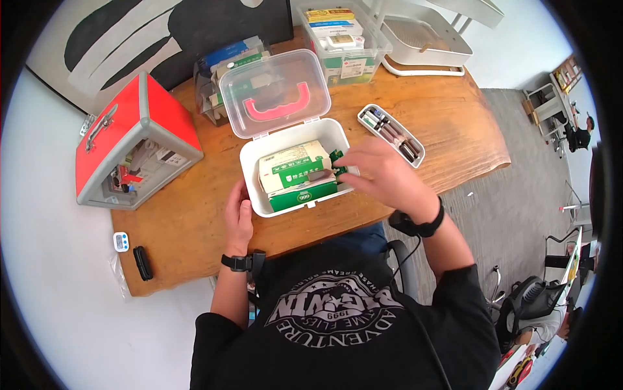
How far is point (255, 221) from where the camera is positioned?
0.48m

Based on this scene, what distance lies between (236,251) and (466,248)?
0.48 m

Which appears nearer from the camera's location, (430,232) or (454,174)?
(430,232)

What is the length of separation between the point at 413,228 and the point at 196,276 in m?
0.54

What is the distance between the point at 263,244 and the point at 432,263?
1.296ft

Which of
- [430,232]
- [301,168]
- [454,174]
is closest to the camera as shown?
[430,232]

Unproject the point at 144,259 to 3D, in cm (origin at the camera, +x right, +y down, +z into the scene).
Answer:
(-48.7, 21.3, 44.9)

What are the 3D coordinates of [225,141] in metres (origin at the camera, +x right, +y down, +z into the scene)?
(-0.205, -0.133, 0.504)

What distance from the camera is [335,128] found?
0.40 metres

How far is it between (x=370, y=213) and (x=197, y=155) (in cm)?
46.7

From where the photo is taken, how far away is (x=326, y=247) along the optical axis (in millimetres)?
574

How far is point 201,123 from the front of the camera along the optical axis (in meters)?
0.52

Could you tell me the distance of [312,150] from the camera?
1.397 ft

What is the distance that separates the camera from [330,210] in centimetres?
47.7

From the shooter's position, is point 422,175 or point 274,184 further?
point 422,175

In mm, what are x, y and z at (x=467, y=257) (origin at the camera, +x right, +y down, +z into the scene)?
(325, 129, 271)

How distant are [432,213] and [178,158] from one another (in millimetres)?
566

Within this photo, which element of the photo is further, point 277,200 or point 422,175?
point 422,175

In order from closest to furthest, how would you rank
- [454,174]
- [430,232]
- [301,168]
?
[430,232] → [301,168] → [454,174]

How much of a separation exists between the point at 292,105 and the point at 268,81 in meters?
0.08

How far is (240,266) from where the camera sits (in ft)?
1.35

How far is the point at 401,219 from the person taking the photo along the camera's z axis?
327 millimetres

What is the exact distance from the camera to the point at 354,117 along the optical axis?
50.4 cm
